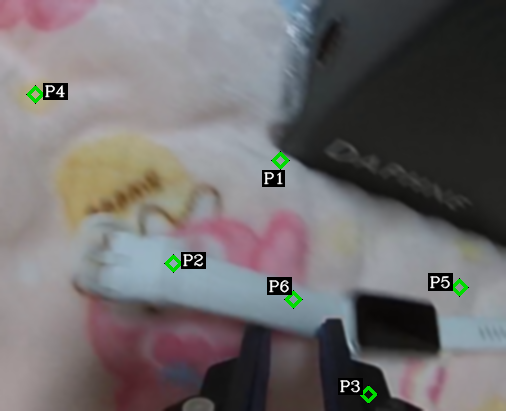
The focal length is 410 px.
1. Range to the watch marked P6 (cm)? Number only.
13.0
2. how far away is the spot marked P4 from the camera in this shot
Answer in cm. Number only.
12.0
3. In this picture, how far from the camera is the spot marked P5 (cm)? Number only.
16.2
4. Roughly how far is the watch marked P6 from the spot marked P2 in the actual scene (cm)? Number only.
4.1
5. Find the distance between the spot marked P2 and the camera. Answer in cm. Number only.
12.0
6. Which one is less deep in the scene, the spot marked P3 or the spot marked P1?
spot marked P3
